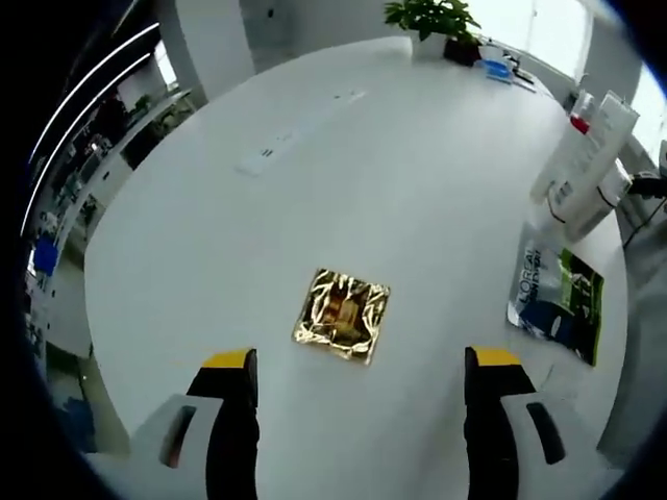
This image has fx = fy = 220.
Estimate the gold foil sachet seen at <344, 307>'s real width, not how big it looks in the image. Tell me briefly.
The gold foil sachet seen at <344, 307> measures 6.2 cm across.

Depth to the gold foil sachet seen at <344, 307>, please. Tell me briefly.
The range from the camera to the gold foil sachet seen at <344, 307> is 16.7 cm.

